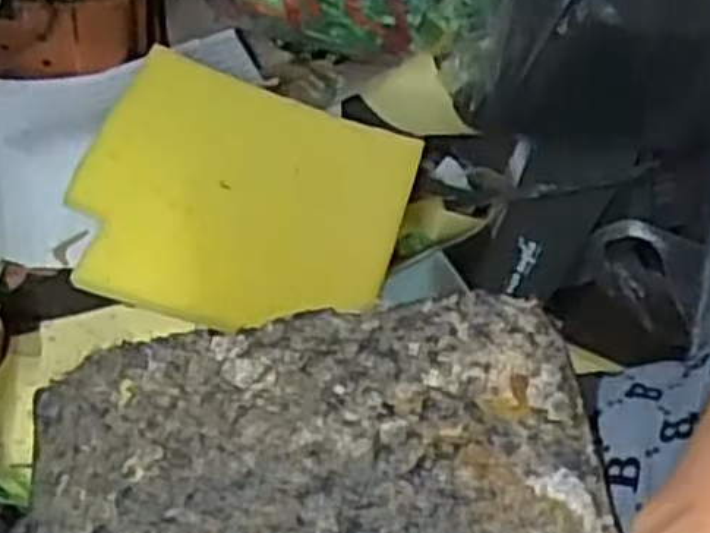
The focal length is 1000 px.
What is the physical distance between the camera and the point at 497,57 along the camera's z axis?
89.0cm

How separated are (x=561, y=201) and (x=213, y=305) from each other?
0.349m

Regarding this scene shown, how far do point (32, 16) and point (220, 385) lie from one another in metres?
0.606

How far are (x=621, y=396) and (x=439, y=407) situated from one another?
8.8 cm

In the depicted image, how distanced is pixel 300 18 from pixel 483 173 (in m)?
0.229

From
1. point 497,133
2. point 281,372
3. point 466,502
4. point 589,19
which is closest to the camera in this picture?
point 466,502

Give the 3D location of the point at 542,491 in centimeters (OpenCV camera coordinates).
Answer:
(7.7, 9.1, 40.7)

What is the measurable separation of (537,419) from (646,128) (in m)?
0.563

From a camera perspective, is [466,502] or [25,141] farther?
[25,141]

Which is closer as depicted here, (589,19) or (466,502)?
(466,502)

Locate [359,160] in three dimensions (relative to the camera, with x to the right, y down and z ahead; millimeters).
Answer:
(5, -96, 898)

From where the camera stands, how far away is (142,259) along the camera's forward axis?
2.697 feet

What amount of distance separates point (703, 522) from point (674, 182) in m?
0.713

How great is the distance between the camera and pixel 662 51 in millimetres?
840

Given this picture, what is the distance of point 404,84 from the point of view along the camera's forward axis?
97.3cm

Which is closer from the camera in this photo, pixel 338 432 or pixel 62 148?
pixel 338 432

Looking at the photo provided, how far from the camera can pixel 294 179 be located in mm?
876

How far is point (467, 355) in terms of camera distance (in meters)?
0.440

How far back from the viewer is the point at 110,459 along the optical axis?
453 mm

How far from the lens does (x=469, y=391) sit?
433mm

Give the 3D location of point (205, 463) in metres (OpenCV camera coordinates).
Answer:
(-0.065, 0.086, 0.443)

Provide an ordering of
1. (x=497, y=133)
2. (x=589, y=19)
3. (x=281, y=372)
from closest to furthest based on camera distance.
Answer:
1. (x=281, y=372)
2. (x=589, y=19)
3. (x=497, y=133)

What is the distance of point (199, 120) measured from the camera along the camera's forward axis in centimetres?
86.7
